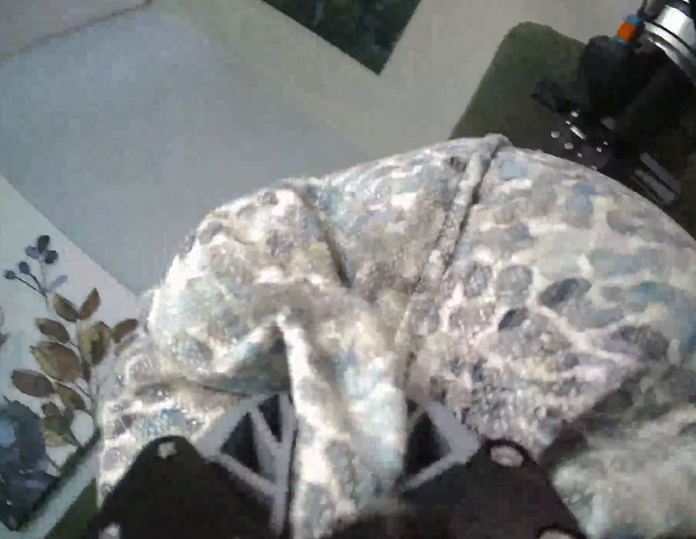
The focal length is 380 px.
> I want the depth gap: how far behind pixel (81, 287) is pixel (166, 2)? Answer in m. Leave out the unit.
0.76
> Under 3 meters from the camera, pixel (377, 124)? Write 1 for yes and 0 for no.
1
> Which one is less deep in the scene, pixel (104, 160) or pixel (396, 89)?
pixel (104, 160)
